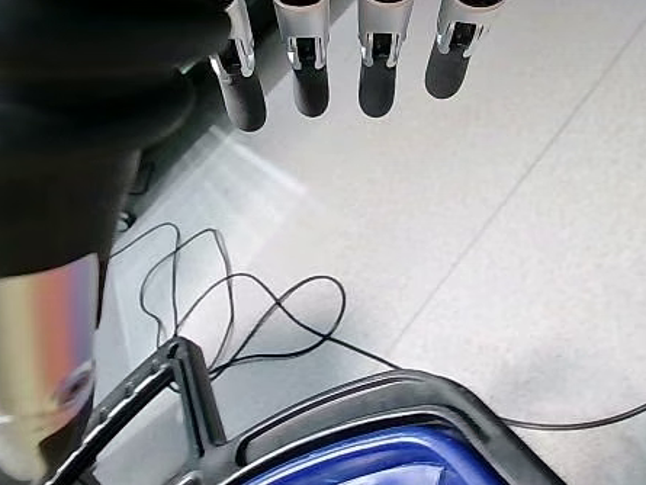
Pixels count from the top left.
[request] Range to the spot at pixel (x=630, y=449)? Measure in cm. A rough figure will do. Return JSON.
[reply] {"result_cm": 41}
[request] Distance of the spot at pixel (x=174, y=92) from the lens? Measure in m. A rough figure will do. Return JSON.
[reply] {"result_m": 0.06}
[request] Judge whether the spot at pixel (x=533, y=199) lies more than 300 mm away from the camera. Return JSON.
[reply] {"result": true}
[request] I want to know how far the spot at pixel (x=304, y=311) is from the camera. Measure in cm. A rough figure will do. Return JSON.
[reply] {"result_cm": 75}
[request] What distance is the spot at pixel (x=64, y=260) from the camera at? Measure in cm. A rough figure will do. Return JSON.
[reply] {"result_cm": 7}
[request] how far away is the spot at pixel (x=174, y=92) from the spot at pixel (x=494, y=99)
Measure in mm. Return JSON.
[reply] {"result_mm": 763}
